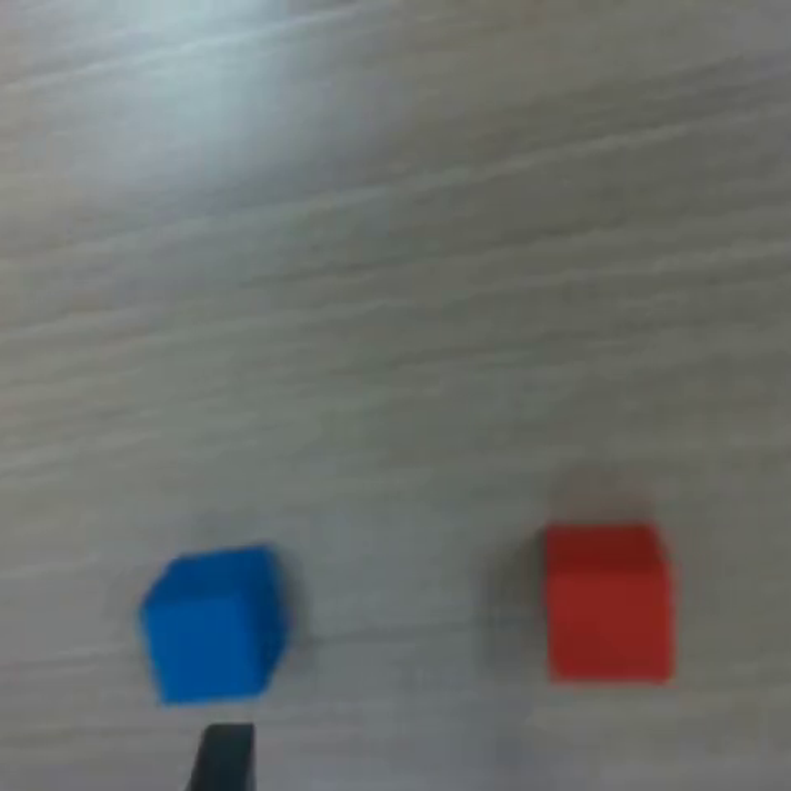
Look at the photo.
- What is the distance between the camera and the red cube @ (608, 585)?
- 21cm
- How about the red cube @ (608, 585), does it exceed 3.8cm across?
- no
